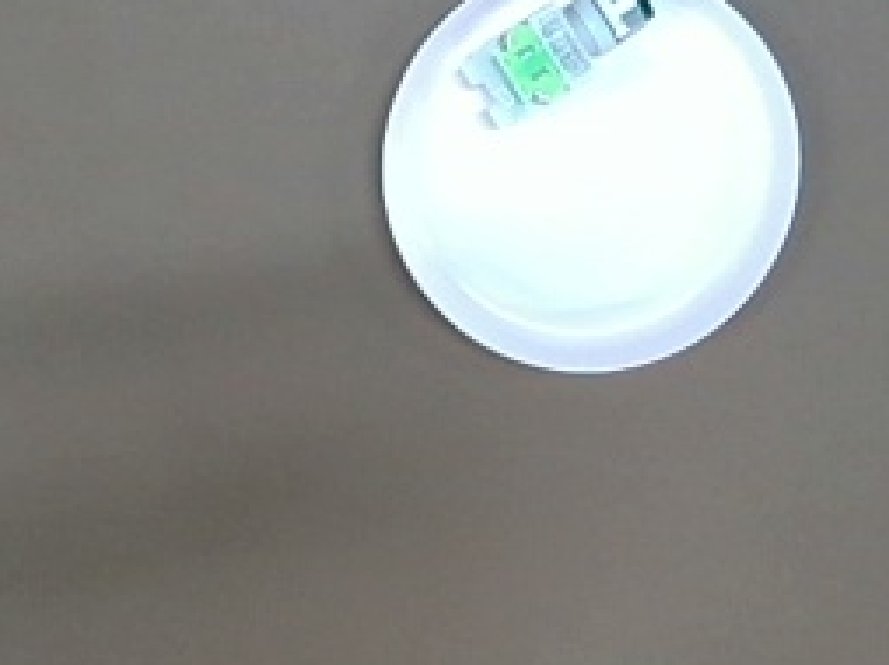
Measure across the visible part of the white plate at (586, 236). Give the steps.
True size ≈ 18.3 cm
Opposite edges: (383, 164), (796, 164)
Size in the image = 796 - 383 = 413 px
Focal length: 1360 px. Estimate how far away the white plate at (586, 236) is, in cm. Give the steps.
Depth = focal length · true size / size in the image = 1360 · 18.3 / 413 = 60.3 cm
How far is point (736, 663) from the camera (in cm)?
65.6
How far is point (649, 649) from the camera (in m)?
0.656
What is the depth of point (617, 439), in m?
0.638
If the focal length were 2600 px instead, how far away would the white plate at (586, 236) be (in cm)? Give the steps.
Depth = focal length · true size / size in the image = 2600 · 18.3 / 413 = 115.2 cm
